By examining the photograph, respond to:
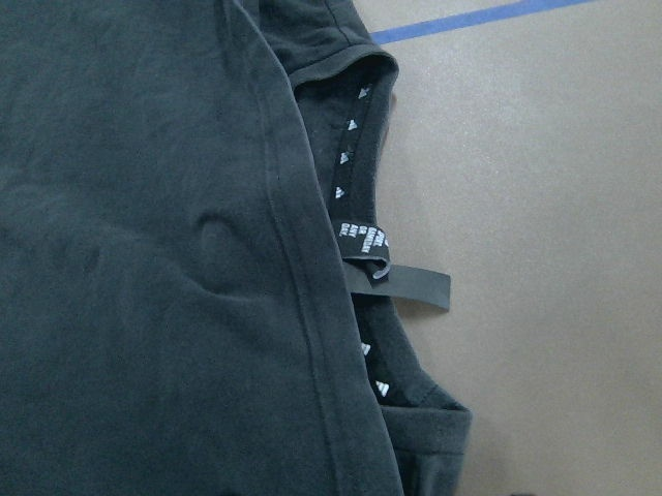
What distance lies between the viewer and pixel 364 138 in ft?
0.809

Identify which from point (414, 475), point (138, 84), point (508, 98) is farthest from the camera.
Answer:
point (138, 84)

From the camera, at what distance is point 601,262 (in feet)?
0.684

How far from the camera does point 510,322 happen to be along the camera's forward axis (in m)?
0.205

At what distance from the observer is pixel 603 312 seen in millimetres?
201

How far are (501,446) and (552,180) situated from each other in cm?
12.3

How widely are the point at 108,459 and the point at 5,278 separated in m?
0.114

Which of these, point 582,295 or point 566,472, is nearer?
point 566,472

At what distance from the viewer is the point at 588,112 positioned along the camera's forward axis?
0.780ft

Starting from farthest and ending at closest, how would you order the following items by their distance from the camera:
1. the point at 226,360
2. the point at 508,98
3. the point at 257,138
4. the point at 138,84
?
1. the point at 138,84
2. the point at 508,98
3. the point at 257,138
4. the point at 226,360

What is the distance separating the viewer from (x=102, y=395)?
209mm

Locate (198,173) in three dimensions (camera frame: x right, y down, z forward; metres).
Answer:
(-0.064, -0.035, 0.227)

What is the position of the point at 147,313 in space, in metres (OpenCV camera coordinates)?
(-0.082, 0.030, 0.211)

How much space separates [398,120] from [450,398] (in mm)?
142

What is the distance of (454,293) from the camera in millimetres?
213

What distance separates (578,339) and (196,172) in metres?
0.185

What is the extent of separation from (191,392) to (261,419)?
33 millimetres

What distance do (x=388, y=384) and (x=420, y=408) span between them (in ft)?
0.055

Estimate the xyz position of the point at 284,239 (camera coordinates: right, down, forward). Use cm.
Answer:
(-2.0, -0.3, 20.4)

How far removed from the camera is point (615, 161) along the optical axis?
0.226 metres

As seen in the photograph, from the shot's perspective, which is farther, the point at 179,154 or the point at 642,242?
the point at 179,154

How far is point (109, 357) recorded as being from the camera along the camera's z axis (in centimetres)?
21.3

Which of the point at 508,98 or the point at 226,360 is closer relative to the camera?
the point at 226,360
